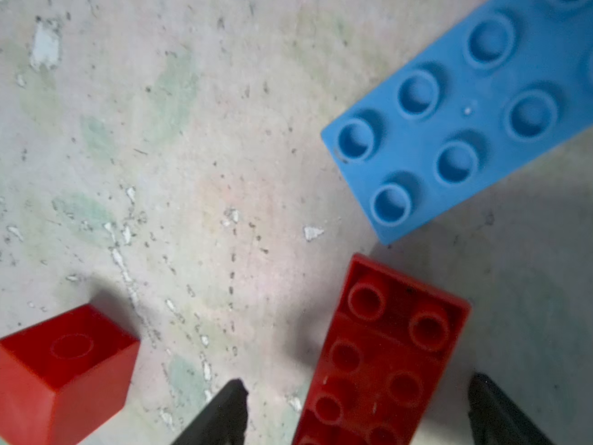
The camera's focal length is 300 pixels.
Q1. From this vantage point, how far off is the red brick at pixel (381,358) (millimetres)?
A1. Relative to the camera, the red brick at pixel (381,358) sits at a depth of 79 millimetres.

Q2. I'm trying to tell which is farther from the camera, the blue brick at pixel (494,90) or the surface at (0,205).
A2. Between the blue brick at pixel (494,90) and the surface at (0,205), the one lying at greater depth is the surface at (0,205).

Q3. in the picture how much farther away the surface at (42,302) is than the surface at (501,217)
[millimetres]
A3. The distance from the camera to the surface at (42,302) exceeds that to the surface at (501,217) by 94 millimetres.

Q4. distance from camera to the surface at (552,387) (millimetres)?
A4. The range from the camera to the surface at (552,387) is 77 millimetres.

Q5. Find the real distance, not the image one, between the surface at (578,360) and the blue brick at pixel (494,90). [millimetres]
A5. The surface at (578,360) and the blue brick at pixel (494,90) are 74 millimetres apart.

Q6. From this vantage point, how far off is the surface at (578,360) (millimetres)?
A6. In this image, the depth of the surface at (578,360) is roughly 73 millimetres.

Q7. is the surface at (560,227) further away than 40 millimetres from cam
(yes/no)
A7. yes

